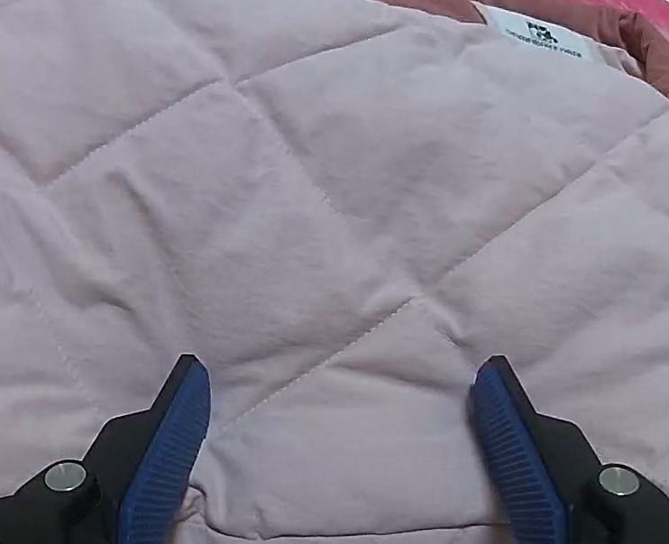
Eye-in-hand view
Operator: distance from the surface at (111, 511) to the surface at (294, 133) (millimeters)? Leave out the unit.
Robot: 94
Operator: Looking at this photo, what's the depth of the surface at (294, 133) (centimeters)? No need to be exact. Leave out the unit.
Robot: 13
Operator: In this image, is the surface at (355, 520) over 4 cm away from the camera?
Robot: yep
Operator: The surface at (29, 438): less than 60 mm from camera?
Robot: nope
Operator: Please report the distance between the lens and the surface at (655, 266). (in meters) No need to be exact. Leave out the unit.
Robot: 0.13
